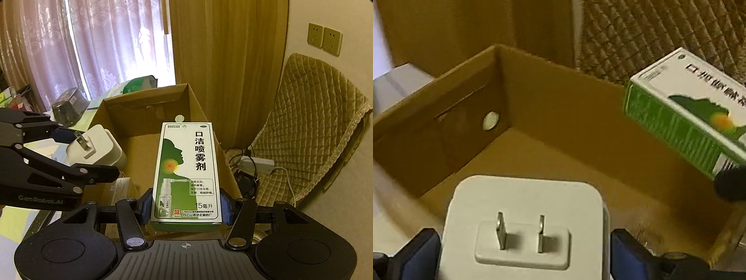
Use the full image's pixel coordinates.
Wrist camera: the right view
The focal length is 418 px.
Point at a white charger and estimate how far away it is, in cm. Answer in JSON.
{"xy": [523, 271], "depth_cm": 12.7}
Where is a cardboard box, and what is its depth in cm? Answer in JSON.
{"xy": [446, 125], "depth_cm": 47.1}
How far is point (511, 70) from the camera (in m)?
0.496
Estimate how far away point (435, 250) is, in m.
0.131
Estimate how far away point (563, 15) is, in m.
1.025
